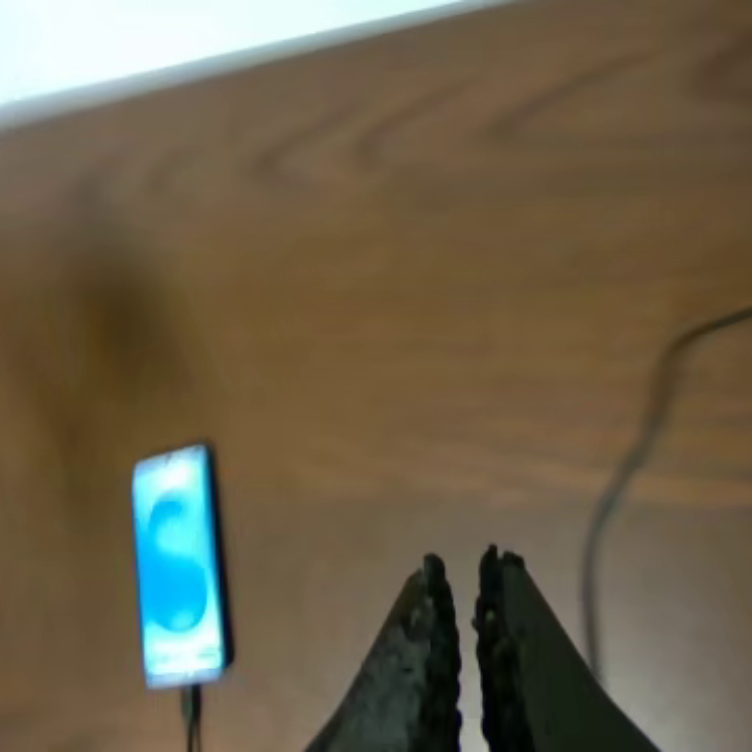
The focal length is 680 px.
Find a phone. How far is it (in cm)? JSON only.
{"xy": [178, 521], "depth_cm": 49.4}
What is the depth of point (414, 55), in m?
0.50
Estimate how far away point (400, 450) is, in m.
0.45
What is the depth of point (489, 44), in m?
0.48
